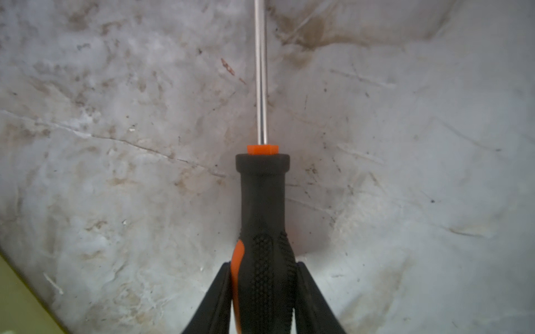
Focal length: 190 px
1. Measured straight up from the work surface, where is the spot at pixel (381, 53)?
0 millimetres
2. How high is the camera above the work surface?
97 millimetres
